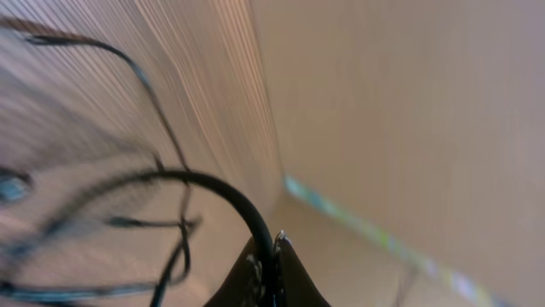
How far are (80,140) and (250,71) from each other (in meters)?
0.282

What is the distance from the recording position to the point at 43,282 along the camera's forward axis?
12.24 inches

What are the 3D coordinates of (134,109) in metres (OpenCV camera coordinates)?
(-0.158, -0.050, 0.314)

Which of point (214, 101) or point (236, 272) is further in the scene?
point (214, 101)

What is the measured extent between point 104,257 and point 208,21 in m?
0.343

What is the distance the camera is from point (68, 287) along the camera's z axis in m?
0.343

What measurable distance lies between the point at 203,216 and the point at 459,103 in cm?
46.3

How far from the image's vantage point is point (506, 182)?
38.2 centimetres

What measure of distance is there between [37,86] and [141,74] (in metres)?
0.096

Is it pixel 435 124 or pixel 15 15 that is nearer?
pixel 15 15

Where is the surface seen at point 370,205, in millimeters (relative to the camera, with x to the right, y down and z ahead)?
(240, 127, 687)

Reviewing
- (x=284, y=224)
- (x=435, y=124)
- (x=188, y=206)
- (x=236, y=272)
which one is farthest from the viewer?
(x=284, y=224)

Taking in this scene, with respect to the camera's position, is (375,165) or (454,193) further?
(375,165)

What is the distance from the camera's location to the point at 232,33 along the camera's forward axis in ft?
1.295

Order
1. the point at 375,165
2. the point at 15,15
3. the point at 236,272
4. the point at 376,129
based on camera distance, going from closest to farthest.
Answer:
the point at 236,272
the point at 15,15
the point at 376,129
the point at 375,165

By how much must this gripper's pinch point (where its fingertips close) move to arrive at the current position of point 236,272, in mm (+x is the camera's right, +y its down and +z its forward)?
(-8, -5, -27)

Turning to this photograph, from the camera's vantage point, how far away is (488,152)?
36.3 centimetres

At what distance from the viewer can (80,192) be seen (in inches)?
11.82

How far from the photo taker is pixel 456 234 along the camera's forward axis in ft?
1.828

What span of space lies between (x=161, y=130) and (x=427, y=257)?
2.421ft

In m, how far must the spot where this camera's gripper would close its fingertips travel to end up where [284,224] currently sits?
0.818

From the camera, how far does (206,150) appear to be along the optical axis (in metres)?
0.465

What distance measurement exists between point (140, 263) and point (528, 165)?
568 mm

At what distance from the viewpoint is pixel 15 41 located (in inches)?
8.01

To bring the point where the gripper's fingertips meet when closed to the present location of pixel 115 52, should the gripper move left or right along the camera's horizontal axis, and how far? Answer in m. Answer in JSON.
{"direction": "left", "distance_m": 0.153}

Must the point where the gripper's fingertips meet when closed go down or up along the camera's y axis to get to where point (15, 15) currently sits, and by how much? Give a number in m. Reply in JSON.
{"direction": "up", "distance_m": 0.133}

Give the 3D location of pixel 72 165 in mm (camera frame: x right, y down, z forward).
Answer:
(-205, 12, 281)
